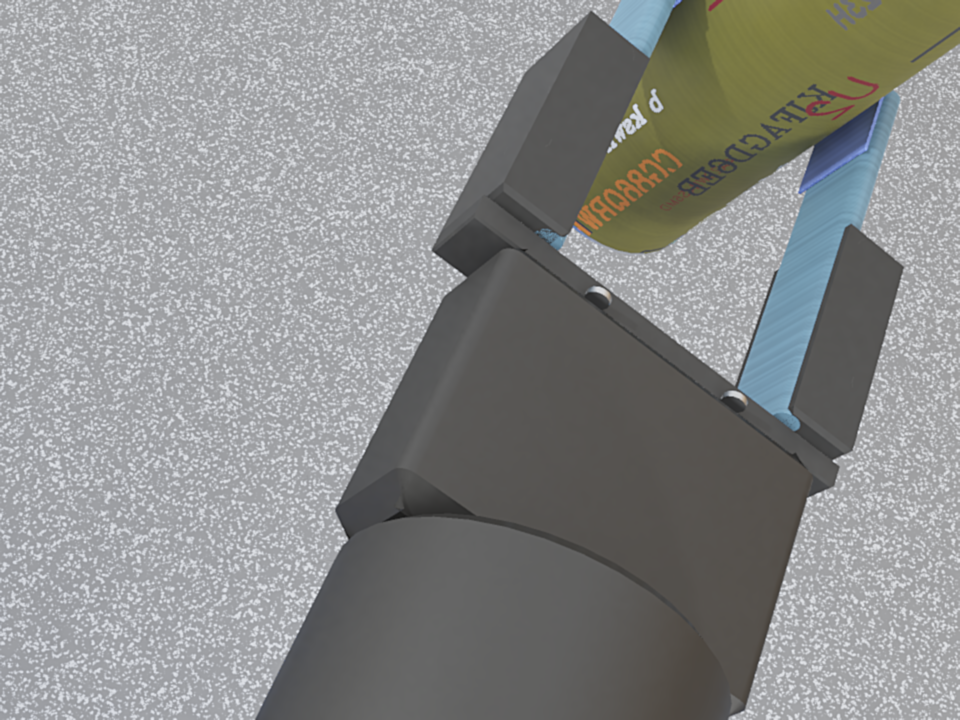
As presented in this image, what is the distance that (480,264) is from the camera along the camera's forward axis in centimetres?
30.2

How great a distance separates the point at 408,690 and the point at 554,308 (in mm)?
84

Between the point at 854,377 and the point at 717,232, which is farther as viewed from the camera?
the point at 717,232

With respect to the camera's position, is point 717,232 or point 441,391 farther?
point 717,232

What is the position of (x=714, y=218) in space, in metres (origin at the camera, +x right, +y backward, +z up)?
(0.257, -1.762, 0.155)

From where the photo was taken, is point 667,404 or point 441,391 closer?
point 441,391

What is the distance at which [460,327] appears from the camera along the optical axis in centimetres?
28.0

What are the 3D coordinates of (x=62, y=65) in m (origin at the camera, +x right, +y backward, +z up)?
(-0.464, -1.788, 0.327)

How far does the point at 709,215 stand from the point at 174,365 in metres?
1.232

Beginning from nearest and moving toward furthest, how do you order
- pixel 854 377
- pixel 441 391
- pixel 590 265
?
pixel 441 391
pixel 854 377
pixel 590 265

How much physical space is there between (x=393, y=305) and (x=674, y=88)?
1.293 m

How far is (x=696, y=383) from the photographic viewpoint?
0.303 metres

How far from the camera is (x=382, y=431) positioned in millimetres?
281

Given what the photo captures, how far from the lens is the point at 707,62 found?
0.353 m

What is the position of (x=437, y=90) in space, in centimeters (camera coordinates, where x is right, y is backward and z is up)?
(-4.8, -182.8, 30.6)

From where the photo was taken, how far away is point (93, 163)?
1.713 metres

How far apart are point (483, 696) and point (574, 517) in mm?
51

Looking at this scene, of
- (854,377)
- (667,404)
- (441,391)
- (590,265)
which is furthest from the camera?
(590,265)

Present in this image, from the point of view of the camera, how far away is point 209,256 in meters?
1.659

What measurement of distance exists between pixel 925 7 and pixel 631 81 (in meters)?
0.060

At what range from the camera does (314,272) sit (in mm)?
1661

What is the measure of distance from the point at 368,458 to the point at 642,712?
0.227 ft

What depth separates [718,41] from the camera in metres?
0.349
